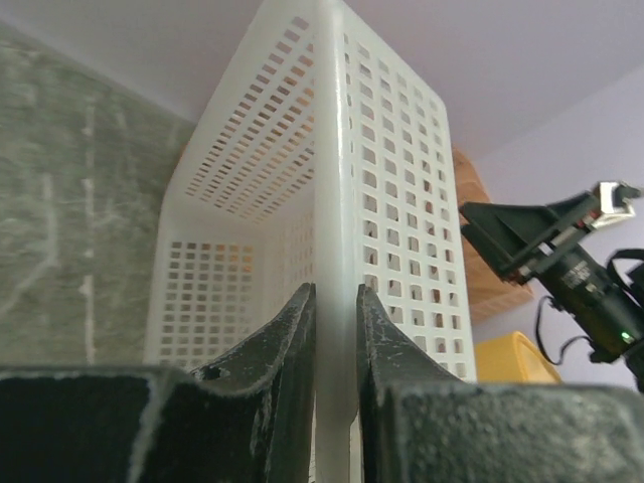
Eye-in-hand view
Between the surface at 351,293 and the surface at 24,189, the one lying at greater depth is the surface at 24,189.
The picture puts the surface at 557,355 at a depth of 73.8 cm.
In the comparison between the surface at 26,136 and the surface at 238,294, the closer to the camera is the surface at 238,294.
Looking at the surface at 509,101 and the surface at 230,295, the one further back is the surface at 509,101.
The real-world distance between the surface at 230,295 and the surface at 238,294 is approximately 0.6 cm.
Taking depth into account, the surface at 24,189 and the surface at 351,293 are 40.6 cm apart.
